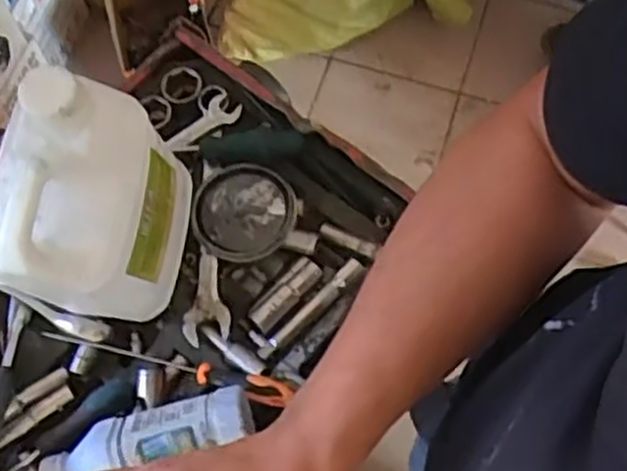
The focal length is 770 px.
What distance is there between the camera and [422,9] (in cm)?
177.5

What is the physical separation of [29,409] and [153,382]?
0.110 meters

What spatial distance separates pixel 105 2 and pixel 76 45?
0.115 metres

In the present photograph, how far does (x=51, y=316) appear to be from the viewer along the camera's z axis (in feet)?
2.328

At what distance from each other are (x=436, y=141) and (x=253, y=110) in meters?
0.954

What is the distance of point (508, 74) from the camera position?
172.8 cm

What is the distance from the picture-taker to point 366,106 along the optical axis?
1724mm

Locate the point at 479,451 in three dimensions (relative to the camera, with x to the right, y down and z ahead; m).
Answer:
(0.086, 0.111, 0.401)

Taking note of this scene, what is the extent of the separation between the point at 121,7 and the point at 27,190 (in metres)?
1.282

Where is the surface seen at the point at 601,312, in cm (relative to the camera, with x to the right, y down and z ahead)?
(14.5, 3.8, 38.2)

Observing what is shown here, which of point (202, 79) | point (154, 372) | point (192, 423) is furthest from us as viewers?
point (202, 79)

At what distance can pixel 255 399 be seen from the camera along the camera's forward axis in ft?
2.216

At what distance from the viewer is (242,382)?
2.221 ft

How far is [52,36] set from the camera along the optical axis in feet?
5.205

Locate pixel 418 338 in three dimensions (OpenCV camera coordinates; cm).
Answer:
(5.7, 5.5, 41.8)

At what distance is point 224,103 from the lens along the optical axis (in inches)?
31.07

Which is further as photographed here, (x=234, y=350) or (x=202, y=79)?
(x=202, y=79)

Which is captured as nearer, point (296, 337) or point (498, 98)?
point (296, 337)

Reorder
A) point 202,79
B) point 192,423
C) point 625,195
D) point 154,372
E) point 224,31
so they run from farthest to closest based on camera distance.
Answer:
point 224,31, point 202,79, point 154,372, point 192,423, point 625,195

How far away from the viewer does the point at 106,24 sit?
1763 millimetres

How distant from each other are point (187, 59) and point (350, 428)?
51.8 centimetres

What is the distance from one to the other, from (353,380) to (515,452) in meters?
0.093
